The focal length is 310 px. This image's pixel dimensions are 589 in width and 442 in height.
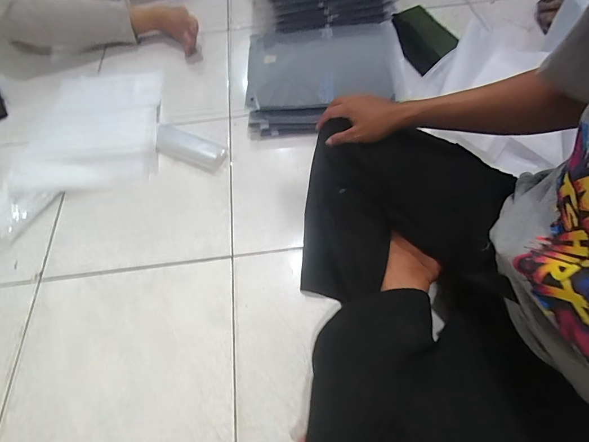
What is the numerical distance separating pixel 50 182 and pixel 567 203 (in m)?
0.938

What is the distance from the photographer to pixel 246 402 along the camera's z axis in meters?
0.524

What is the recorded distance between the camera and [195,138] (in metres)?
0.793

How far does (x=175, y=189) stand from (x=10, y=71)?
2.596 ft

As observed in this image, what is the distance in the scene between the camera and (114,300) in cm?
61.8

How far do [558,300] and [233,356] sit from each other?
0.478 meters

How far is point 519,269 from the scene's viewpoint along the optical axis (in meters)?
0.313

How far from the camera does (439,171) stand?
54.8 centimetres

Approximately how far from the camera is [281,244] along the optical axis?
26.22 inches

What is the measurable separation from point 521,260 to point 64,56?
50.56 inches

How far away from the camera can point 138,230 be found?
69.4cm

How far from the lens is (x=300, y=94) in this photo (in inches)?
30.35

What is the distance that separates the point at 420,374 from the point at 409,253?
191mm

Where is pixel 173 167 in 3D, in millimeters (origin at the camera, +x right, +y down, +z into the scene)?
(-291, -128, 756)

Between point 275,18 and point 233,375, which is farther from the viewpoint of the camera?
point 275,18

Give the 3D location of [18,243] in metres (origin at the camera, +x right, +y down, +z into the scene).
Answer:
(-0.610, 0.050, 0.692)

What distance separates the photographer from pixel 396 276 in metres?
0.530

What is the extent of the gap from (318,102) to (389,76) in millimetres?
195

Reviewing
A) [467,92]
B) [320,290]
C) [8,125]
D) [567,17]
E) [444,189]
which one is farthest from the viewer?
[8,125]

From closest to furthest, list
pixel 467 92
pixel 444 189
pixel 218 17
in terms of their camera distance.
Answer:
1. pixel 467 92
2. pixel 444 189
3. pixel 218 17

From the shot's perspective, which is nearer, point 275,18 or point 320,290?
point 320,290

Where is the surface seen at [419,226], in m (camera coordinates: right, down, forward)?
(0.206, 0.009, 0.519)

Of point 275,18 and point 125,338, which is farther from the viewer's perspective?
point 275,18
